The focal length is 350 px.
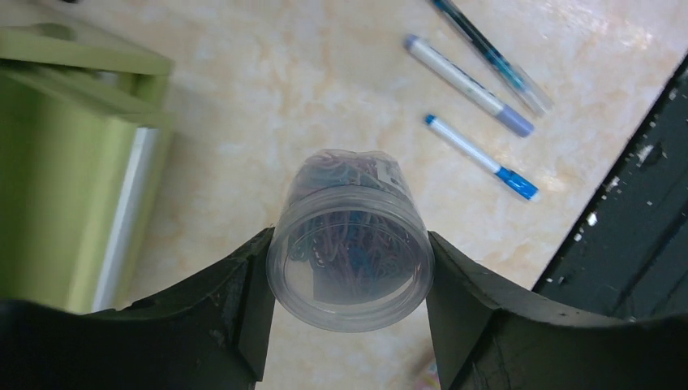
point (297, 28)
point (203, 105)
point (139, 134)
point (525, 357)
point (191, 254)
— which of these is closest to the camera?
point (525, 357)

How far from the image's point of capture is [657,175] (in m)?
0.275

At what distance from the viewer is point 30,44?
0.652 ft

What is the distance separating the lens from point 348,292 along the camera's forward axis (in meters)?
0.128

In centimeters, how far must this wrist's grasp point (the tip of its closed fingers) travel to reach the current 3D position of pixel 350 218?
2.8

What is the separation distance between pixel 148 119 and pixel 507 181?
10.42 inches

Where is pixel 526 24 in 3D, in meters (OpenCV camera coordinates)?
(0.136, -0.130, 0.266)

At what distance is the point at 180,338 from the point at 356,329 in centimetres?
7.8

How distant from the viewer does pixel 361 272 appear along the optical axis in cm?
12.7

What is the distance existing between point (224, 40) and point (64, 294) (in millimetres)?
262

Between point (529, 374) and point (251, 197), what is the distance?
306mm

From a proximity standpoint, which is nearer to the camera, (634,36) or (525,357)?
(525,357)

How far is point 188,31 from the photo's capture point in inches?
12.17

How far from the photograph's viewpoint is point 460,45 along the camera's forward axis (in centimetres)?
27.7

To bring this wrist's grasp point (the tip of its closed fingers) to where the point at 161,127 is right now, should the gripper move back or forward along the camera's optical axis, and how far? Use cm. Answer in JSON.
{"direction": "forward", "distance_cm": 7.3}

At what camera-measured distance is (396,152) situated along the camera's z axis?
306 mm

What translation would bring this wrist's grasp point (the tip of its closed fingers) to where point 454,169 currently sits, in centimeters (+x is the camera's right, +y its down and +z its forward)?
(9.0, -4.1, 15.2)

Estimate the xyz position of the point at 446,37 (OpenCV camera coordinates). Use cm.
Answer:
(7.7, -12.5, 27.7)

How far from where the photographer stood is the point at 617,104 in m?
0.269

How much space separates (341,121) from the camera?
307 mm

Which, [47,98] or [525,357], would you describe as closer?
[525,357]

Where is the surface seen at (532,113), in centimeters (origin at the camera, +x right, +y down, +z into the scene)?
(14.7, -6.6, 28.0)

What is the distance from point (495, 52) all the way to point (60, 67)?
1.002 ft

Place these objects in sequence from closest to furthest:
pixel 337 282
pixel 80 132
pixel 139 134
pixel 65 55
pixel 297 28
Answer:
pixel 337 282, pixel 139 134, pixel 65 55, pixel 80 132, pixel 297 28

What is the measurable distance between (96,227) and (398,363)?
294mm

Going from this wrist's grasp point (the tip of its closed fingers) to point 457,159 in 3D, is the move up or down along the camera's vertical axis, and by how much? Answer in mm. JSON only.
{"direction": "up", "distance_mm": 49}

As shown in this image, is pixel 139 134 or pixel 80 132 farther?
pixel 80 132
